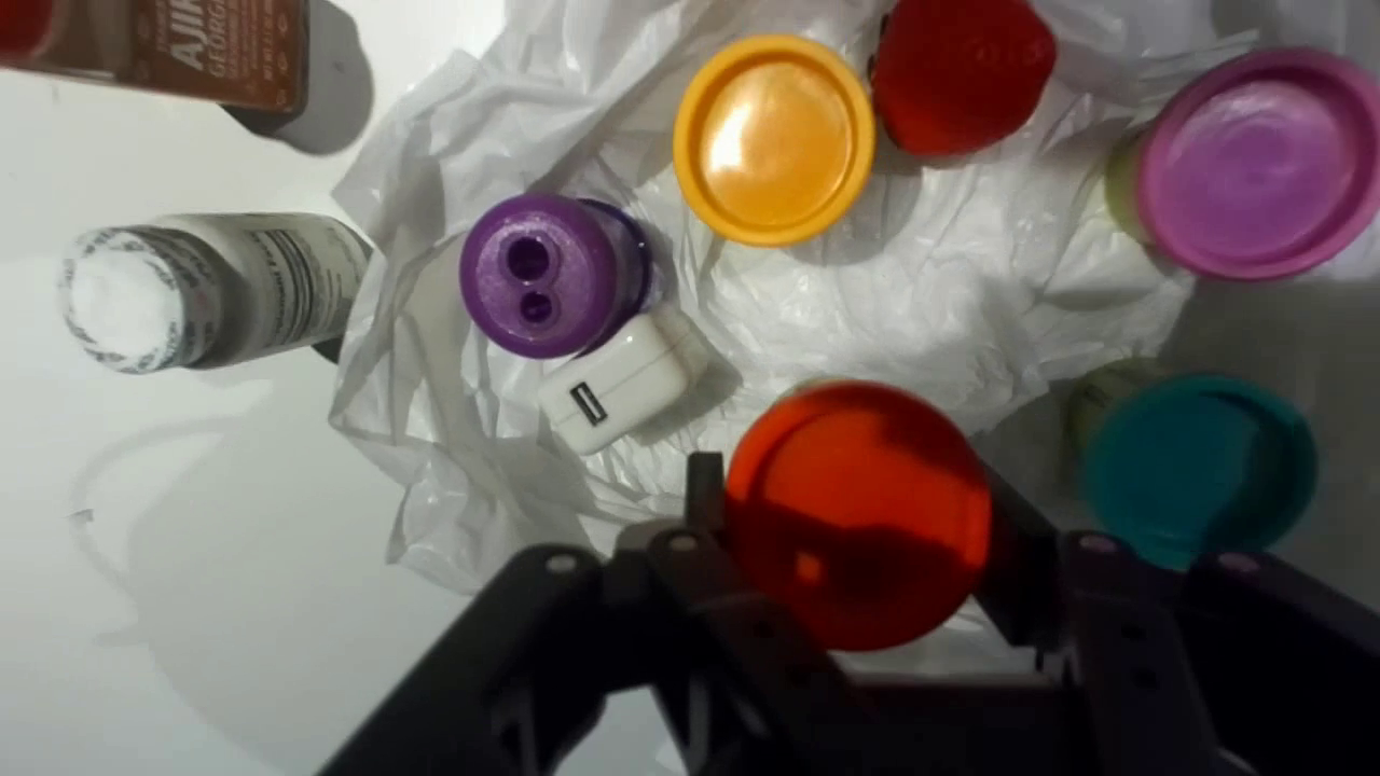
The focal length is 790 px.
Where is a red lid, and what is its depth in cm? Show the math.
Location: (859, 499)
Edges: (758, 421), (963, 601)
Size in the image = sqrt((963 - 758)^2 + (601 - 421)^2) = 273 px
Actual size: about 5.0 cm
Depth = focal length * actual size / size in the image = 790 * 5.0 / 273 = 14.5 cm
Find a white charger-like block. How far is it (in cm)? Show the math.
Location: (620, 384)
Edges: (553, 428), (695, 332)
Size in the image = sqrt((695 - 553)^2 + (428 - 332)^2) = 171 px
Actual size: about 5.2 cm
Depth = focal length * actual size / size in the image = 790 * 5.2 / 171 = 24.0 cm
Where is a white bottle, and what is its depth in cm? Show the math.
Location: (203, 292)
Edges: (211, 216), (223, 364)
Size in the image = sqrt((223 - 211)^2 + (364 - 216)^2) = 148 px
Actual size: about 4.3 cm
Depth = focal length * actual size / size in the image = 790 * 4.3 / 148 = 23.0 cm
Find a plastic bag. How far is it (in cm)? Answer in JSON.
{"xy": [975, 292], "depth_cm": 24.5}
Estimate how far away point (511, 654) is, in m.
0.097
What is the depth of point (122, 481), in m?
0.336
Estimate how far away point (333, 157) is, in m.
0.278
